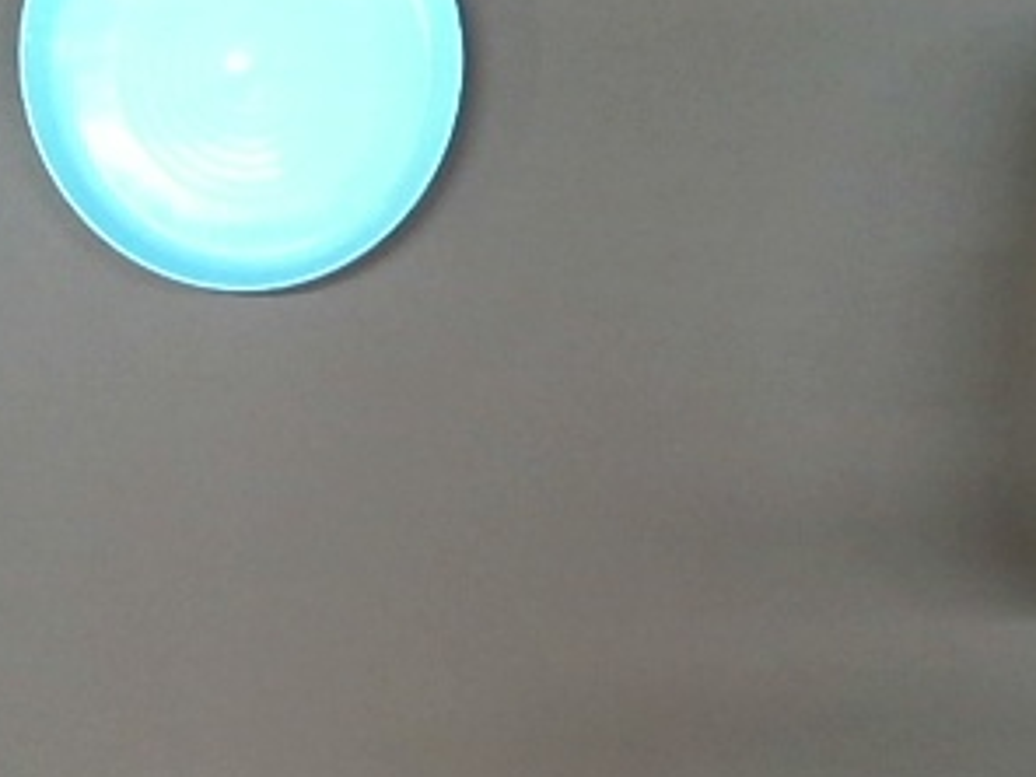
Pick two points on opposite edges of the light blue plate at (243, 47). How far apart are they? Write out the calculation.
Actual span ~ 18.4 cm
Edge pixels: (19, 56), (460, 56)
Span in the image = 460 - 19 = 441 px
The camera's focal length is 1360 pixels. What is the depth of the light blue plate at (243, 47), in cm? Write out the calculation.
Depth = focal length * actual span / span in the image = 1360 * 18.4 / 441 = 56.7 cm
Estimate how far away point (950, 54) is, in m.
0.569
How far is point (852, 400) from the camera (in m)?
0.601
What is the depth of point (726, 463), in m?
0.609
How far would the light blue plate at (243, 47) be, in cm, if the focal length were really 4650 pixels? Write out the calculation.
Depth = focal length * actual span / span in the image = 4650 * 18.4 / 441 = 194.0 cm
